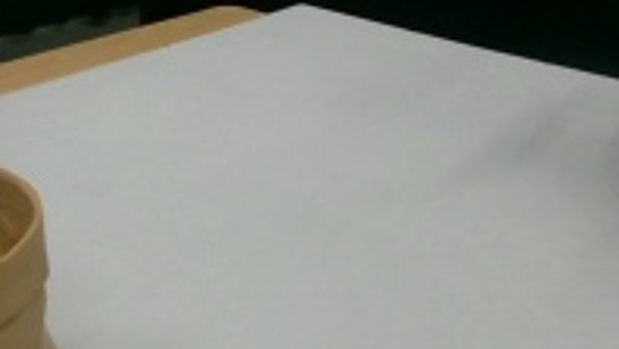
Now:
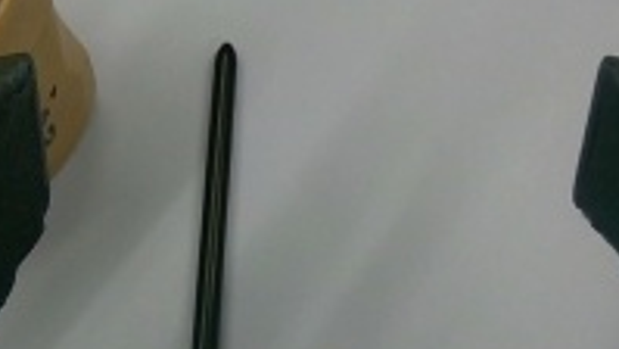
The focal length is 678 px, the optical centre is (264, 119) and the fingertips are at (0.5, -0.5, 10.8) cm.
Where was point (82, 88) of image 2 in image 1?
out of view
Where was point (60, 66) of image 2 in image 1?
[37, 345]
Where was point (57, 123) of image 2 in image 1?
out of view
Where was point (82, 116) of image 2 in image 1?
out of view
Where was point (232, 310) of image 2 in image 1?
out of view
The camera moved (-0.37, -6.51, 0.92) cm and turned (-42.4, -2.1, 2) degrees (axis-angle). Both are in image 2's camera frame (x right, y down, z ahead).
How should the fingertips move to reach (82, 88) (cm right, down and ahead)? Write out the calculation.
Match in image 1: out of view, so can't triangulate
Depth ≈ 19.3 cm
Right of the camera = (x - centre x) · depth / focal length = (82 - 264) · 19.3 / 678 = -5.2 cm
Down from the camera = (y - centre y) · depth / focal length = (88 - 119) · 19.3 / 678 = -0.9 cm
From the fingertips = (right, down, depth) - fingertips = (-5.2, -0.9, 19.3) - (0.5, -0.5, 10.8) = (-5.7, -0.4, 8.5) cm
If I closed now, would that point be between the fingertips? no
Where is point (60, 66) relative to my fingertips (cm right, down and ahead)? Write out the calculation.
Match in image 1: (37, 345)
Lens distortion: small
Corrected for the turn = (37, 345) rotated by (42.4, 2.1, -2) degrees = (57, -174)
Disparity in y = -174 - 66 = -240 px
Pixels from centre = -174 - 119 = -293 px
Depth = (focal length · move down - pixels from centre · move ahead) / disparity = (678 · (-6.51) - (-293) · 0.92) / (-240) = (-4413.78 - (-269.56)) / (-240) = -4144.22 / (-240) = 17.3 cm
Right of the camera = (x - centre x) · depth / focal length = (60 - 264) · 17.3 / 678 = -5.2 cm
Down from the camera = (y - centre y) · depth / focal length = (66 - 119) · 17.3 / 678 = -1.4 cm
From the fingertips = (right, down, depth) - fingertips = (-5.2, -1.4, 17.3) - (0.5, -0.5, 10.8) = (-5.7, -0.9, 6.5) cm
If I closed now, would that point be between the fingertips? no
